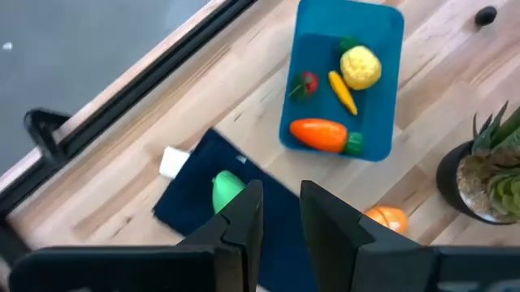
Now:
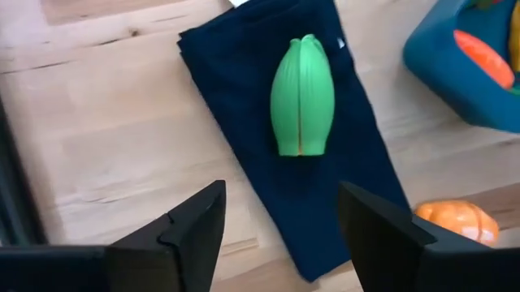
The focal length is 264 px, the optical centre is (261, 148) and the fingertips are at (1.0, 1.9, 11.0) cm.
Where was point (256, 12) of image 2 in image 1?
[185, 177]
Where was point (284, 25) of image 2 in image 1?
[202, 175]
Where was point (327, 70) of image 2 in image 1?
[240, 184]
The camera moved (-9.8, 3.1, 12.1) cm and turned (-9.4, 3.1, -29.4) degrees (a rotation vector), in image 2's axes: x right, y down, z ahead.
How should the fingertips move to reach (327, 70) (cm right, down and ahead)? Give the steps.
Match in image 1: (240, 184)
Lens distortion: small
Without the rotation = (240, 184) rotated by (9.4, -3.1, 29.4) degrees = (222, 124)
Parallax in x = 222 − 327 = -105 px
Pixels from centre = 222 − 261 = -39 px
Depth = (focal length × move right − pixels from centre × move ahead) ÷ parallax = (264 × (-9.8) − (-39) × 12.1) ÷ (-105) = (-2587.2 − (-471.9)) ÷ (-105) = -2115.3 ÷ (-105) = 20.1 cm
Right of the camera = (x − centre x) × depth ÷ focal length = (327 − 261) × 20.1 ÷ 264 = 5.0 cm
Down from the camera = (y − centre y) × depth ÷ focal length = (70 − 148) × 20.1 ÷ 264 = -5.9 cm
Offset = (right, down, depth) − fingertips = (5.0, -5.9, 20.1) − (1.0, 1.9, 11.0) = (4.0, -7.8, 9.1) cm
Between the fingers? no
